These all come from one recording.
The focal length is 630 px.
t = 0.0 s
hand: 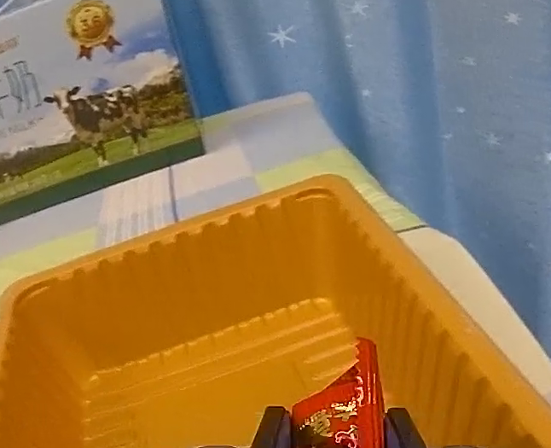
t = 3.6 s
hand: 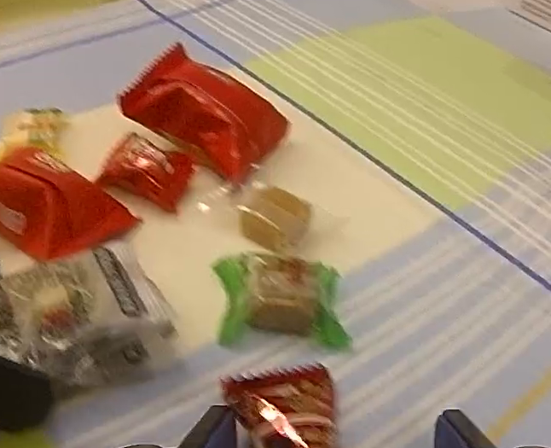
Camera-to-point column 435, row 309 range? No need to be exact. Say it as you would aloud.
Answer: twenty-one centimetres
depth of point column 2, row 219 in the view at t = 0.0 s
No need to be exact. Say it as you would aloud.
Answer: sixty-four centimetres
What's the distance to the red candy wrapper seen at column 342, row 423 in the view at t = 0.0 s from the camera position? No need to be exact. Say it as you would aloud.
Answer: thirteen centimetres
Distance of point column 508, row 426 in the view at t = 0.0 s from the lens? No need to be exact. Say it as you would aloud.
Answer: nineteen centimetres
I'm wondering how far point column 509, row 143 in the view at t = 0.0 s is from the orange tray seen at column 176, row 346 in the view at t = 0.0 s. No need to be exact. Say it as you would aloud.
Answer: fifty-nine centimetres
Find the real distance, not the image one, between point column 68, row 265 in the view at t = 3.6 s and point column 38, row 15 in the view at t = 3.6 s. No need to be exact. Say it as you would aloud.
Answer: one hundred seventeen centimetres
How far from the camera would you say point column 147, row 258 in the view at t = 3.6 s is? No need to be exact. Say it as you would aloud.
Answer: twenty-two centimetres
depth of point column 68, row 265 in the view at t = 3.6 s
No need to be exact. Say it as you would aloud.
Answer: eighteen centimetres
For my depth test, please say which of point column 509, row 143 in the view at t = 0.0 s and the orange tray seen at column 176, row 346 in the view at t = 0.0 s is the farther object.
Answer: point column 509, row 143 in the view at t = 0.0 s
